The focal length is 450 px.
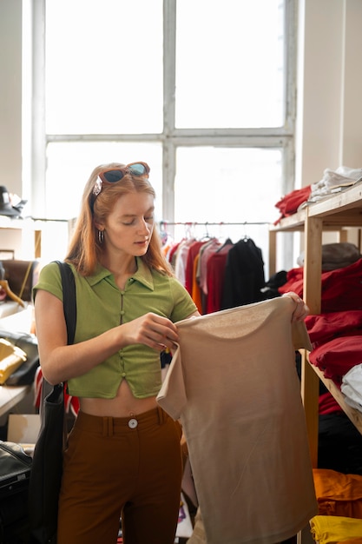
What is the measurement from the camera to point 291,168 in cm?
411

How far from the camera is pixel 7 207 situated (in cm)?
284

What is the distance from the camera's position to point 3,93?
3.88m

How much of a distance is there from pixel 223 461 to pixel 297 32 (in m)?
3.91

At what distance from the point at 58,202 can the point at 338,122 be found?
8.37 ft

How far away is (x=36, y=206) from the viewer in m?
4.20

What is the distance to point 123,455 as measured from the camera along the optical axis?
1.26 metres

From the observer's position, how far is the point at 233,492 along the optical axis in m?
1.28

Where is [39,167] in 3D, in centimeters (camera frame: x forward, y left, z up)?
(421, 132, 97)

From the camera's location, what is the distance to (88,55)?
13.4ft

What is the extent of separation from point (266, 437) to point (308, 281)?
791 mm

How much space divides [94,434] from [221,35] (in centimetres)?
383

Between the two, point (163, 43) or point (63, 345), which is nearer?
point (63, 345)

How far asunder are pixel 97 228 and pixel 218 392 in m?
0.63

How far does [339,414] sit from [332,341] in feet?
2.41

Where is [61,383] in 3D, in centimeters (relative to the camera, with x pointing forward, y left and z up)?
(134, 35, -33)

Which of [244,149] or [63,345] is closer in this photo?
[63,345]

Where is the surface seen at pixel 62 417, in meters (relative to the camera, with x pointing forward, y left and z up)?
(1.34, 0.35, -0.43)

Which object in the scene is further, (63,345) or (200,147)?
(200,147)

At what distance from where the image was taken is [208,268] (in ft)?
10.7

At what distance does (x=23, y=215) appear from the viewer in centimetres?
312
